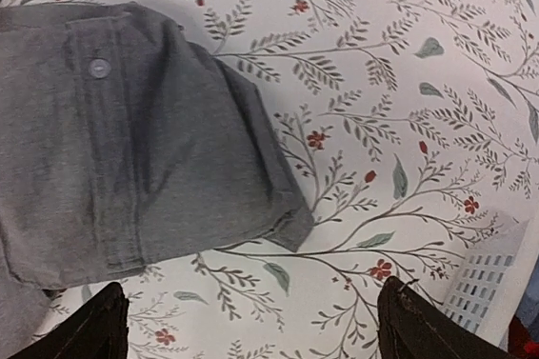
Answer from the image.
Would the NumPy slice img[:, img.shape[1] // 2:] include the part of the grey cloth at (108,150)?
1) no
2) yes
1
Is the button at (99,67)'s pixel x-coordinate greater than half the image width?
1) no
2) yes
1
